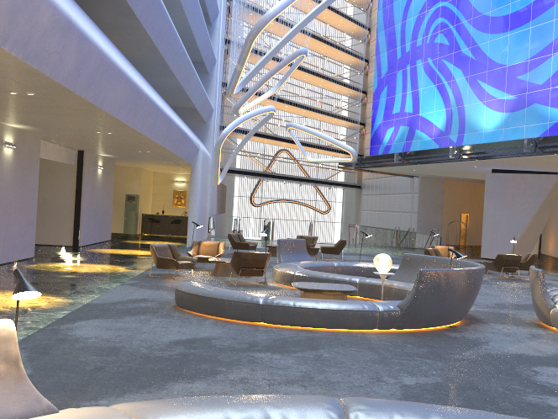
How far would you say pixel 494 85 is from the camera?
30862 millimetres

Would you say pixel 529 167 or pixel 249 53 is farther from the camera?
pixel 529 167

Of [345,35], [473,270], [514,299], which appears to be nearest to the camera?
[473,270]

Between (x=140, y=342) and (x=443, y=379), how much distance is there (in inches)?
149

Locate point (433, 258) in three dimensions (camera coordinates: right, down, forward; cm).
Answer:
(312, 99, 1499)

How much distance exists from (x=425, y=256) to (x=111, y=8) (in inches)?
417

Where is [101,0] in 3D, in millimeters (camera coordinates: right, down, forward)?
(-4457, -5243, 18829)

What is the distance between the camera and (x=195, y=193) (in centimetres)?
3220

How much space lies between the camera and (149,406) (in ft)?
16.3

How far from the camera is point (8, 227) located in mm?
19012

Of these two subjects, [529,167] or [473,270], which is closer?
[473,270]

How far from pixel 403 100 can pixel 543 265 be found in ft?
38.7

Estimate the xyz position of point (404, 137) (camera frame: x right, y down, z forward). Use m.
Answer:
(6.47, -3.70, 38.15)

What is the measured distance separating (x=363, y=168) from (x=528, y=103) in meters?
13.4

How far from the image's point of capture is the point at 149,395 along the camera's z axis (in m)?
6.87

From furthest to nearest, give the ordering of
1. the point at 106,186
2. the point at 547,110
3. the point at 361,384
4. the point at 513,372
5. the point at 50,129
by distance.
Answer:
the point at 106,186, the point at 547,110, the point at 50,129, the point at 513,372, the point at 361,384

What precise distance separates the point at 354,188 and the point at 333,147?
6.72 meters

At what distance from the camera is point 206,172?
3616 cm

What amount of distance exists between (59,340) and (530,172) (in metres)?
28.0

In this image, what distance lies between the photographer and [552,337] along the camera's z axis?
1155 cm

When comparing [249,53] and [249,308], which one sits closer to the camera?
[249,308]

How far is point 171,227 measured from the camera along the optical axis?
39209mm

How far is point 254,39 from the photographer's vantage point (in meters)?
24.2
